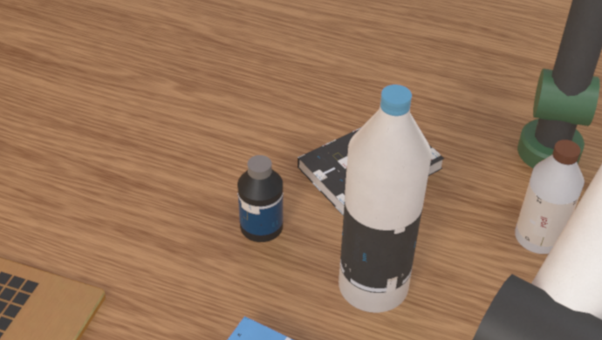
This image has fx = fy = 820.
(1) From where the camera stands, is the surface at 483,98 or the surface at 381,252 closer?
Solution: surface at 381,252
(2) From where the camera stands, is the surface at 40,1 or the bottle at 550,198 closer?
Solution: bottle at 550,198
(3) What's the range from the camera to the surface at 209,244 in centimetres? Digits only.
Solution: 108.0
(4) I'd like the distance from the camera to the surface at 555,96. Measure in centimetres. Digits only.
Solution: 109.8
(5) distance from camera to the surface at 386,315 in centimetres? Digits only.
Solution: 100.5
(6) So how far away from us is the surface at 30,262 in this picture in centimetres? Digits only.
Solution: 105.5
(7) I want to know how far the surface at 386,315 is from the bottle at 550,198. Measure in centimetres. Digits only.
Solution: 24.5
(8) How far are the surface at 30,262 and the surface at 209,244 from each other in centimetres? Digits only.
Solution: 22.8
